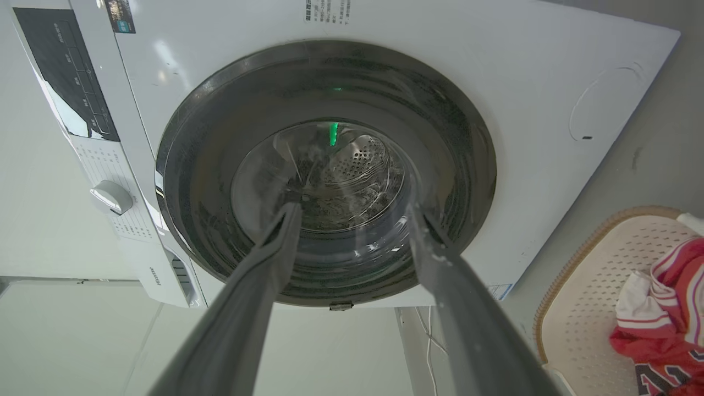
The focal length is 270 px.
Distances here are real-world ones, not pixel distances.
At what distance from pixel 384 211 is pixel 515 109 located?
0.25 metres

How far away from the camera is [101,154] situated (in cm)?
40.0

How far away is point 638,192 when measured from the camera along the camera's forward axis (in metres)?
0.40

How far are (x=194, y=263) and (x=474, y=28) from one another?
22.17 inches

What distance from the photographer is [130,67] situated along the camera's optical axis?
0.33 meters

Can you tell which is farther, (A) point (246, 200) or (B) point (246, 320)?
(A) point (246, 200)

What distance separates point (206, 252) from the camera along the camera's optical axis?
0.43 metres

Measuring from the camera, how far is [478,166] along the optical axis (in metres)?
0.38

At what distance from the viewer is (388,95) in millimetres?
304

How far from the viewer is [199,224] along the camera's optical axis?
1.313ft

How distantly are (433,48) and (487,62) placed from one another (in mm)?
75

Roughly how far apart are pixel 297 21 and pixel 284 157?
0.17 m

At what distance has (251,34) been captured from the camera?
0.947 feet

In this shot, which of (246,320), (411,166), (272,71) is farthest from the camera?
(411,166)

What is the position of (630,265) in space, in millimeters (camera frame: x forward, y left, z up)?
(360, -389, -96)

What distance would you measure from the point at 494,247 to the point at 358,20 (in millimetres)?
475

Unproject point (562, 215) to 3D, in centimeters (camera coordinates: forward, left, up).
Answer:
(51.9, -41.4, -3.7)

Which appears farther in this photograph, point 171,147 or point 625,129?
point 625,129

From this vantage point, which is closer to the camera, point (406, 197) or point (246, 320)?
point (246, 320)

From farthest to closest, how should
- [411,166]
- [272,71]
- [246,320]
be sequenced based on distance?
1. [411,166]
2. [272,71]
3. [246,320]

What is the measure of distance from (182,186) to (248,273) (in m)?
0.33

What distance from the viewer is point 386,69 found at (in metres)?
0.31

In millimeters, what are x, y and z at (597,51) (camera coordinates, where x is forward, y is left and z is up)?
(344, -328, 192)
